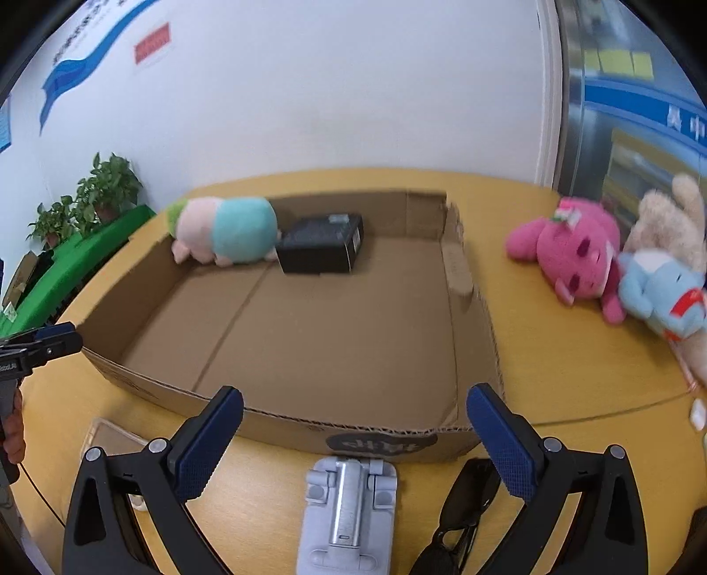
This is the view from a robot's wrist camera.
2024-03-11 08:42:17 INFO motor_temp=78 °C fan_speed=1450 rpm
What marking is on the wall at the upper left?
A wavy blue ribbon shape
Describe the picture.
A robot's grippers reach over a table holding an open cardboard box with a plush toy and a black box inside, with sunglasses, a stand and more plush toys around it.
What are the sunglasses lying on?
They are lying on a yellowish wooden tabletop.
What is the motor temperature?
78 °C
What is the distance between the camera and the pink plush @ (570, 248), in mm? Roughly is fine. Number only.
258
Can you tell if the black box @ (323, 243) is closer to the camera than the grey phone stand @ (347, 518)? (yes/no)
No.
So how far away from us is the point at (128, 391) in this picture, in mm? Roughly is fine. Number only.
237
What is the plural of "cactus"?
Cacti or cactuses
